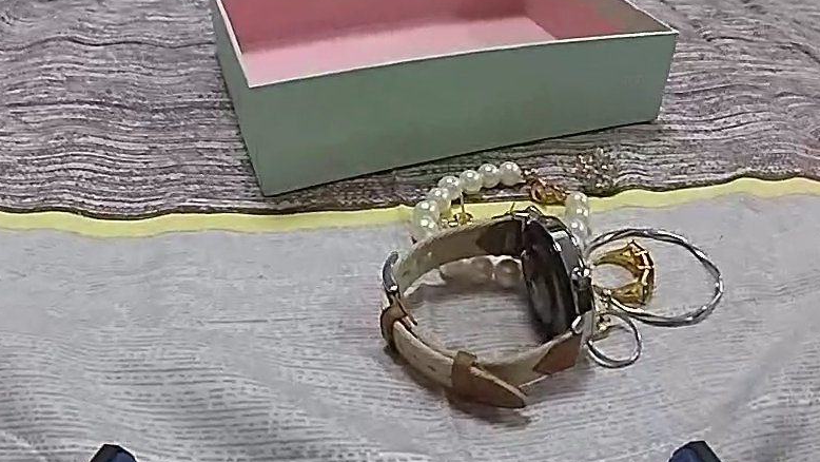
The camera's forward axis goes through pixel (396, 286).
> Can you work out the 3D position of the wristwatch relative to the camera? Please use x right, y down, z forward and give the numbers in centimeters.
(4.3, -0.4, 18.9)
